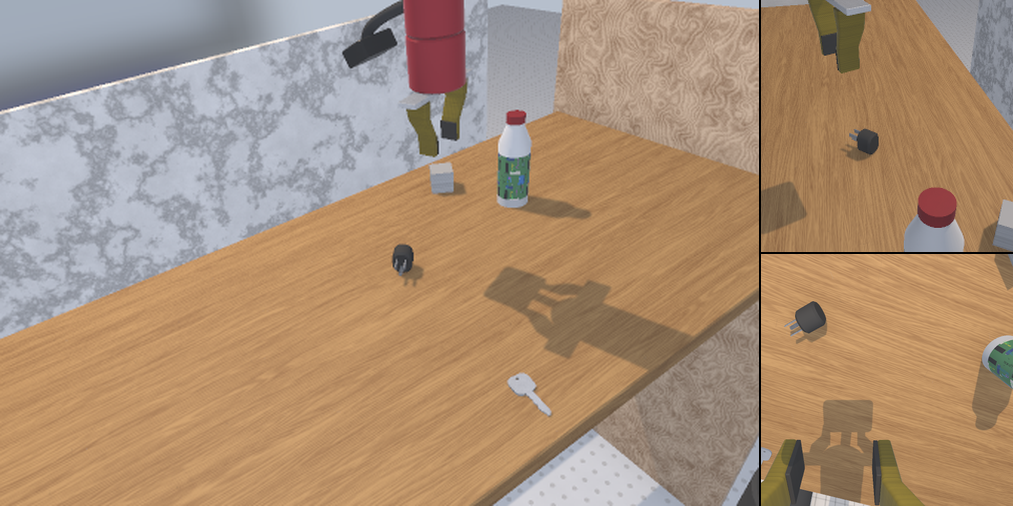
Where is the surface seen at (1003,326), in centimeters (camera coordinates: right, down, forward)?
(14.5, -6.8, 30.8)

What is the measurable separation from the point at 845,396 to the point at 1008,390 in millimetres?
238

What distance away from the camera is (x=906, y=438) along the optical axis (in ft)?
1.241

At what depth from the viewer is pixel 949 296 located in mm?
282

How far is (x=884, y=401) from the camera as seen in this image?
0.339 m

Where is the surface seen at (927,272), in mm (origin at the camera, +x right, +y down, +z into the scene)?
(44, -123, 266)

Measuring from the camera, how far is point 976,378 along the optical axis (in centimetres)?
34.0

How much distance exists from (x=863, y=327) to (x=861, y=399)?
108 millimetres

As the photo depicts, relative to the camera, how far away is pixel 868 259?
0.821ft

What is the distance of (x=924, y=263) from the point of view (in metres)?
0.261

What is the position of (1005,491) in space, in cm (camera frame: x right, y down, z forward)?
(22.2, 21.3, 46.5)

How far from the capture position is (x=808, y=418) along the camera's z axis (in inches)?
13.31

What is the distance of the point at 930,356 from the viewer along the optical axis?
0.315 metres

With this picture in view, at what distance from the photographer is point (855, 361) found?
0.304 metres
